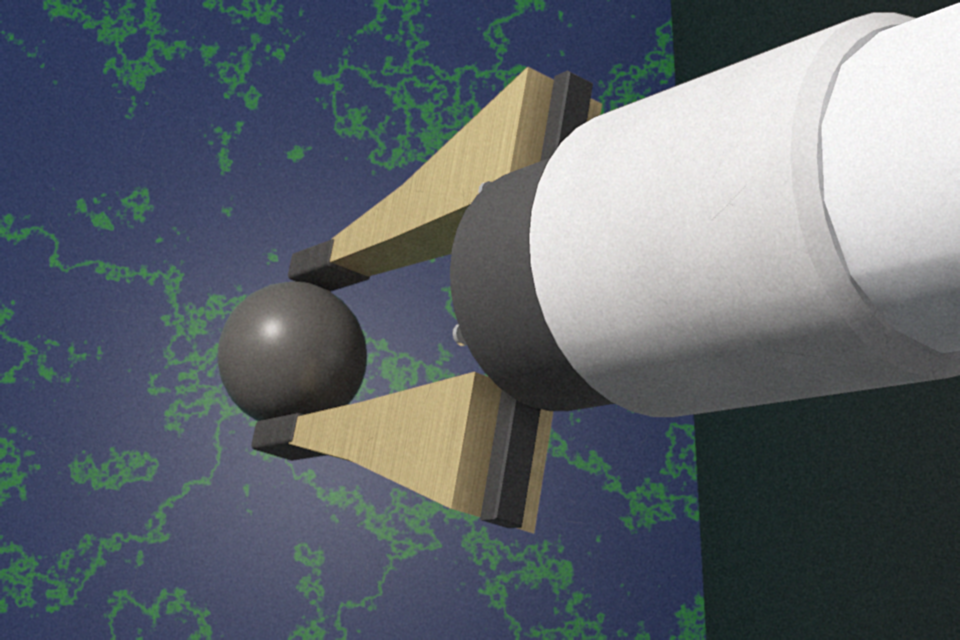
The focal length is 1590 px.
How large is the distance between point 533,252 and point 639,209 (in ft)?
0.104

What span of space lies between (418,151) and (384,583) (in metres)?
0.430

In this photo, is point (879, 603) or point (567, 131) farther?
point (879, 603)

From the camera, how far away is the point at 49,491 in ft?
5.037

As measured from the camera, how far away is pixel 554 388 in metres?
0.340

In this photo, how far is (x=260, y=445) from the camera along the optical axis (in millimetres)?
442

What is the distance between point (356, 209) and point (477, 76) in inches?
7.27

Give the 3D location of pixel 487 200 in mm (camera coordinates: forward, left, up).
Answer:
(348, -2, 26)

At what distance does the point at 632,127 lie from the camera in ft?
1.000

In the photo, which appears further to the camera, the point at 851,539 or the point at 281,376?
the point at 851,539

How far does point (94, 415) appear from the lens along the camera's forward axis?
155.0 cm

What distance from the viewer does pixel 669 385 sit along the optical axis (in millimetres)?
308

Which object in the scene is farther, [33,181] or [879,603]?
[33,181]

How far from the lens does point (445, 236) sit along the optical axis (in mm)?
409

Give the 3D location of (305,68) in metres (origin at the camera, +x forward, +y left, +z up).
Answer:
(1.621, 0.178, 0.256)

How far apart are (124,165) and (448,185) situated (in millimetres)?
1260

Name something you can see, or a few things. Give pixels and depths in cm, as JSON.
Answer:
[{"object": "ball", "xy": [291, 352], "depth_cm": 43.8}]

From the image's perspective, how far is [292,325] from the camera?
44.0 centimetres
